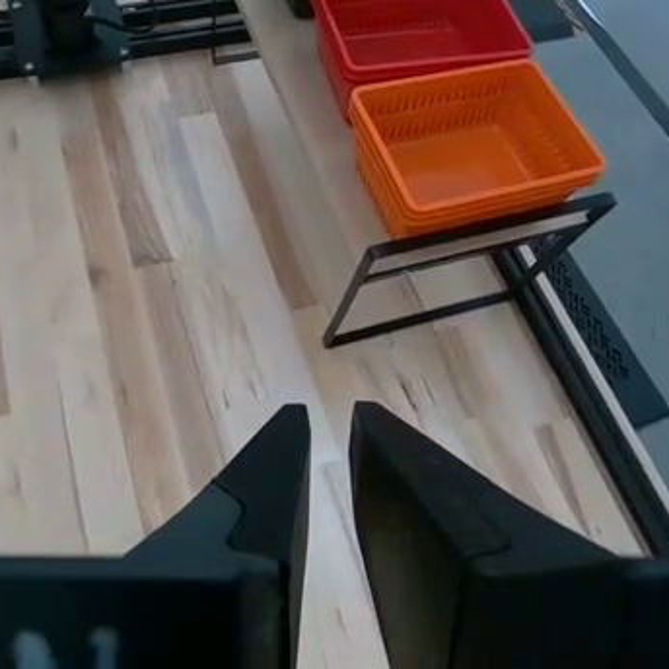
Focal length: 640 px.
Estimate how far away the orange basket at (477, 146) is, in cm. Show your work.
Real size ≈ 16.0 cm
Opposite edges: (358, 166), (578, 122)
Apparent size = √((578 − 358)² + (166 − 122)²) = 224 px
Depth = focal length × real size ÷ apparent size = 640 × 16.0 ÷ 224 = 45.7 cm
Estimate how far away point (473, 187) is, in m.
0.488
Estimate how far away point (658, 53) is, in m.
2.208
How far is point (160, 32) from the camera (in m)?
0.766
